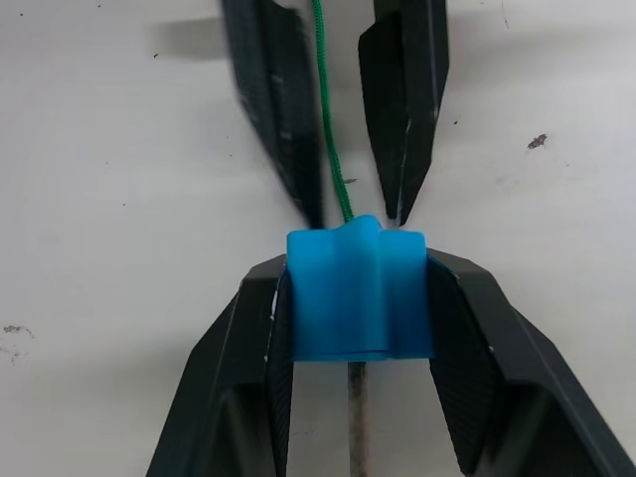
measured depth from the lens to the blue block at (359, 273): 8cm.
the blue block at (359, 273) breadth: 3cm.
